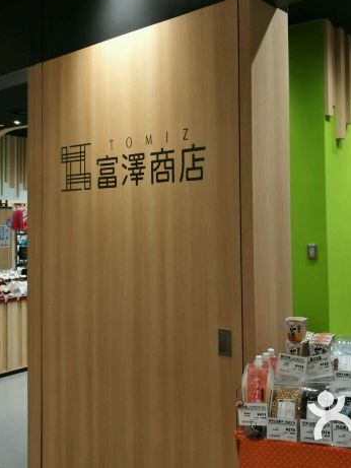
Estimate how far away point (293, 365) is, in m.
2.057
